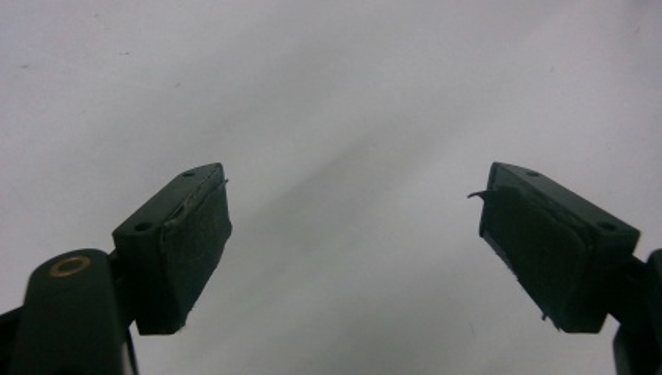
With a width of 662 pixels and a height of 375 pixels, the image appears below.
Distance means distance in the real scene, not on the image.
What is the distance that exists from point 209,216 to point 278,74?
11.2cm

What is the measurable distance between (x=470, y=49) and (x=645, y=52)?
0.097 m

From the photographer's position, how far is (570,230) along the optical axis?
7.1 cm

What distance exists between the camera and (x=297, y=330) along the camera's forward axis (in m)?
0.178

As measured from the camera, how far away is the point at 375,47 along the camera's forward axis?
0.181 metres

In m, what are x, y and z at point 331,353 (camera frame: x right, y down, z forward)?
(0.000, 0.088, 0.179)

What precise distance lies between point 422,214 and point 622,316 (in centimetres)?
11.3

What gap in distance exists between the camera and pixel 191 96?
0.179m

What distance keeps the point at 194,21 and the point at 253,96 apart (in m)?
0.051

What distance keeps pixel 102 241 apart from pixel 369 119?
0.155m

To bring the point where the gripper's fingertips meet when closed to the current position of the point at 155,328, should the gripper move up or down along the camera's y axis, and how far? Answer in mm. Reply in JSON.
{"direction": "down", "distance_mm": 24}

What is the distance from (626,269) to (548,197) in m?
0.020

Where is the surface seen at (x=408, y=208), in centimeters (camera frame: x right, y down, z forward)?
(4.1, 1.1, 18.1)

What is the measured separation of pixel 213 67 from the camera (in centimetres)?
17.9

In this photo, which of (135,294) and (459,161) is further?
(459,161)

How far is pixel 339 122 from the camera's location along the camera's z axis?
181 mm

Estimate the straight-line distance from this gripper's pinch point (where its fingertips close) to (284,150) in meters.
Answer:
0.079

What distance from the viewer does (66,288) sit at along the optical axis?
2.44 inches

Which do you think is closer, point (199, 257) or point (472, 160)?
point (199, 257)

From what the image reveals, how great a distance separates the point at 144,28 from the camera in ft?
0.585

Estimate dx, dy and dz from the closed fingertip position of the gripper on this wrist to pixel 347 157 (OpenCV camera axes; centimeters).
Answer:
(-0.1, -2.4, 6.7)

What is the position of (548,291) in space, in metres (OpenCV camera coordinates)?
(0.051, 0.024, 0.079)

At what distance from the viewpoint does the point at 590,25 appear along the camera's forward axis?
0.606ft

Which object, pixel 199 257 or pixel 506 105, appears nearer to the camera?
pixel 199 257

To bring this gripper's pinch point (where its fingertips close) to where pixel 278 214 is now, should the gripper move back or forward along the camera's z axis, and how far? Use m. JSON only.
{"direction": "forward", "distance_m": 0.066}
